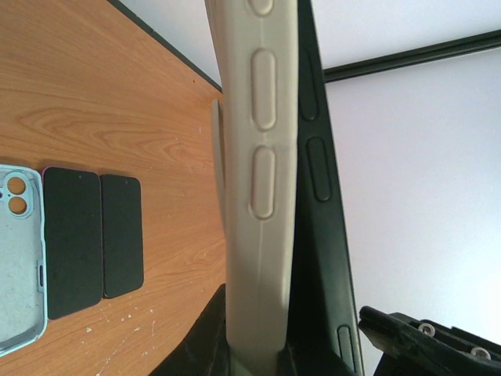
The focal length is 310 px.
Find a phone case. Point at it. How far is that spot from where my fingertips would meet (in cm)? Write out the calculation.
Where the fingertips would meet: pixel (252, 301), depth ≈ 9.5 cm
Phone case: pixel (23, 286), depth ≈ 26.2 cm
Forward = object depth - fingertip depth = 26.2 - 9.5 = 16.7 cm
Right of the fingertips ≈ -19.6 cm
Down from the fingertips ≈ 4.9 cm
Total distance = √(forward² + right² + down²) = √(16.7² + (-19.6)² + 4.9²) = 26.2 cm
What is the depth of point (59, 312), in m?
0.287
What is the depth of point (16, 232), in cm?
26.1
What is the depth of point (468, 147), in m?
0.717
